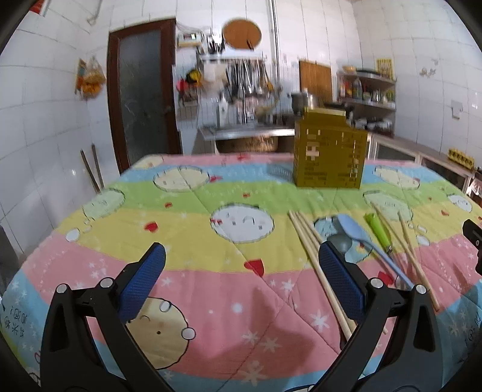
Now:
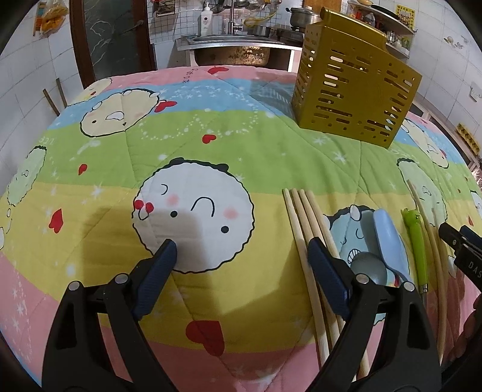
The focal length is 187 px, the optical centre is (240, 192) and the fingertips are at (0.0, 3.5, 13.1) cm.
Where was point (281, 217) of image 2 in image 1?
[287, 222]
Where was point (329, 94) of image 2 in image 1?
[310, 164]
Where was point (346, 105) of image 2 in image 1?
[322, 168]
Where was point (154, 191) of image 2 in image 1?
[221, 215]
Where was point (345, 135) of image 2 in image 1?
[326, 186]
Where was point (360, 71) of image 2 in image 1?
[326, 146]
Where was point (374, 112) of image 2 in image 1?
[341, 168]
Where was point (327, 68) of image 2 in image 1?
[306, 150]
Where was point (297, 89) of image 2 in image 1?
[294, 165]
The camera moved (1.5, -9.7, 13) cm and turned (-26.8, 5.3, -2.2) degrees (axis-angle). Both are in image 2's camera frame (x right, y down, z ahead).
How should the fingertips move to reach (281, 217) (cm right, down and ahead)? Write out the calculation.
In image 1: (287, 222)
Lens distortion: small
With the camera's turn undone = (287, 222) rotated by (26.8, -5.3, 2.2) degrees = (270, 134)
Parallax in y = 134 − 217 = -83 px
Pixels from centre = 134 − 192 = -58 px
Depth = (focal length × move down − pixels from centre × move ahead) ÷ parallax = (187 × (-9.7) − (-58) × 13) ÷ (-83) = (-1813.9 − (-754)) ÷ (-83) = -1059.9 ÷ (-83) = 12.8 cm
Right of the camera = (x − centre x) × depth ÷ focal length = (281 − 240) × 12.8 ÷ 187 = 2.8 cm
Down from the camera = (y − centre y) × depth ÷ focal length = (217 − 192) × 12.8 ÷ 187 = 1.7 cm
From the fingertips = (right, down, depth) − fingertips = (2.8, 1.7, 12.8) − (0.0, 3.5, 13.1) = (2.8, -1.8, -0.3) cm
Between the fingers? maybe
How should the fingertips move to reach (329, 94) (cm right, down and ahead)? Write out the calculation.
In image 1: (310, 164)
Lens distortion: too large to triangulate
Estimated depth ≈ 17.1 cm
Right of the camera ≈ 9.9 cm
Down from the camera ≈ -10.9 cm
From the fingertips = (right, down, depth) − fingertips = (9.9, -10.9, 17.1) − (0.0, 3.5, 13.1) = (9.9, -14.4, 4.0) cm
Between the fingers? no
